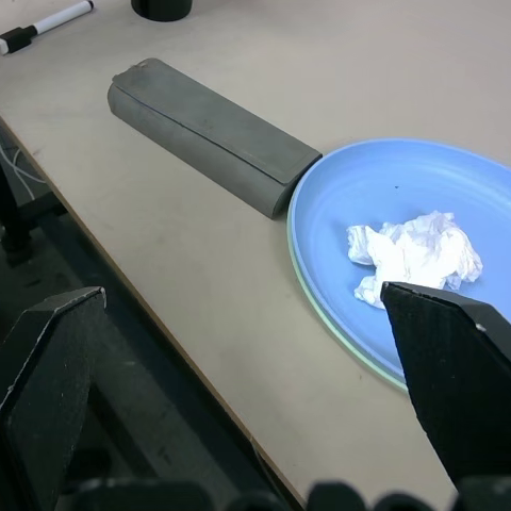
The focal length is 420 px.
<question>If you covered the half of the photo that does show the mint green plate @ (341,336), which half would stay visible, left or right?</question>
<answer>left</answer>
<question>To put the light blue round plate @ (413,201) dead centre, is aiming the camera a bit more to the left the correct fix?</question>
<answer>no</answer>
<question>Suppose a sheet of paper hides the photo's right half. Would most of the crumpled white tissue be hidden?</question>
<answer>yes</answer>
